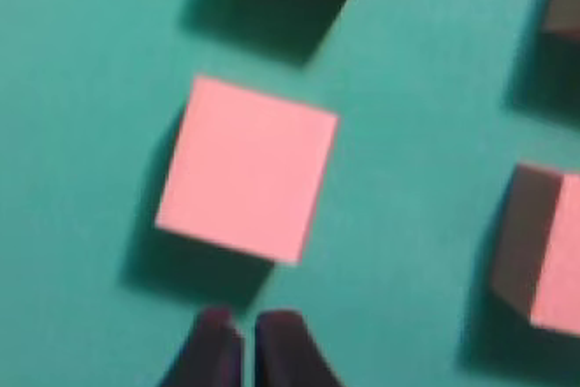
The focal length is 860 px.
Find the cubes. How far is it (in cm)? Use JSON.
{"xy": [246, 169], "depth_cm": 16.8}
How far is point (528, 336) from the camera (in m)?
0.200
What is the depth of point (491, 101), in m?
0.196
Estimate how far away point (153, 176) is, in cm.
19.9
